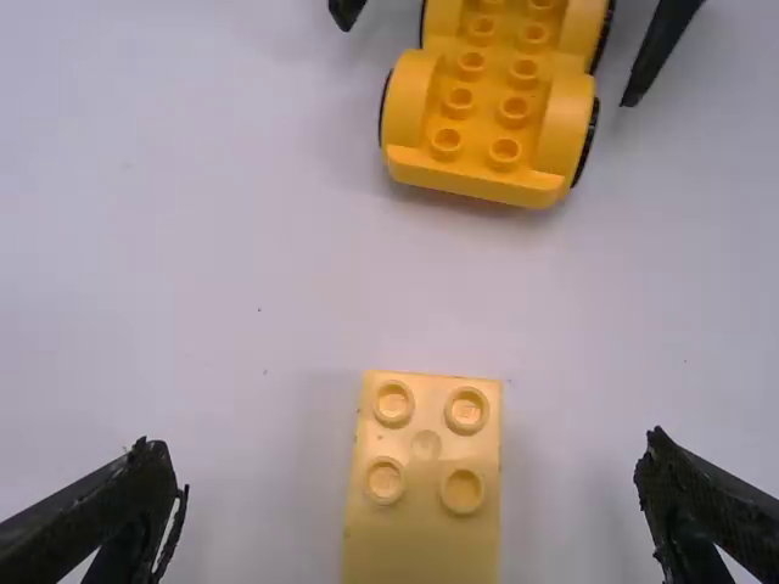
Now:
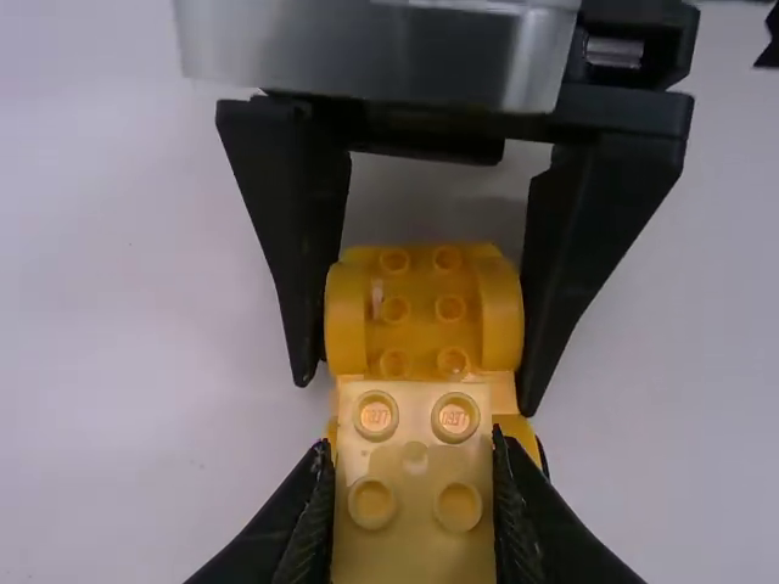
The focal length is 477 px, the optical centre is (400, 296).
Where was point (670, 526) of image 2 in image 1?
[715, 254]
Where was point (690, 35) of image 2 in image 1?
moved
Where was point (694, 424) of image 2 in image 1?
[755, 191]
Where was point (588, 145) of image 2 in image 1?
out of view
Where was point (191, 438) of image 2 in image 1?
[305, 117]
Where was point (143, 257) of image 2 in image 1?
out of view
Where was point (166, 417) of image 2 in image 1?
[287, 100]
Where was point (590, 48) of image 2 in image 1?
out of view
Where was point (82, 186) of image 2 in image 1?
out of view
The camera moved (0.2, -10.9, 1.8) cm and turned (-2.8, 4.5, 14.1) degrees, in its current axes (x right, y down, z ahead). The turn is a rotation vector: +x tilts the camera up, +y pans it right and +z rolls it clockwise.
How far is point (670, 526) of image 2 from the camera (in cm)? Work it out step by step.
In image 1: (715, 254)
Lens distortion: small
Corrected for the turn = (715, 254) rotated by (2.8, -4.5, -14.1) degrees = (645, 165)
Parallax in y = 165 − 526 = -361 px
Pixels from centre = 165 − 296 = -131 px
Depth = (focal length × move down − pixels from centre × move ahead) / parallax = (477 × (-10.9) − (-131) × 1.8) / (-361) = (-5199.3 − (-235.8)) / (-361) = -4963.5 / (-361) = 13.7 cm
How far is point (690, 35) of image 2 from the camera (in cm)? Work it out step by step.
In image 1: it moved, so can't triangulate
Depth ≈ 9.7 cm
